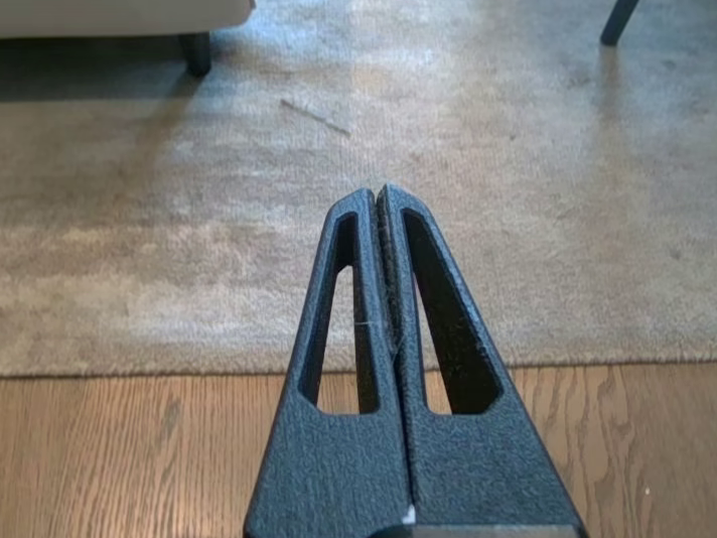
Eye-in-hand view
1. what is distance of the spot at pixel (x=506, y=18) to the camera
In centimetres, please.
99.8 centimetres.
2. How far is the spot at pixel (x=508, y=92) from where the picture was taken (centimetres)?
93.4 centimetres.
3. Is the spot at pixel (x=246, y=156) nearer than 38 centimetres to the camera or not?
No.
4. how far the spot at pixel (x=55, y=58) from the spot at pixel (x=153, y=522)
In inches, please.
26.4 inches.
